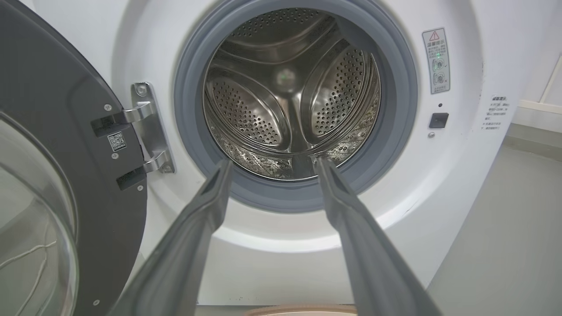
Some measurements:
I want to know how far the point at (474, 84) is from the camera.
~0.267 m
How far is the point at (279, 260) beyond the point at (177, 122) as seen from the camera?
~0.111 m
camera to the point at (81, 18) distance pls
~0.235 m
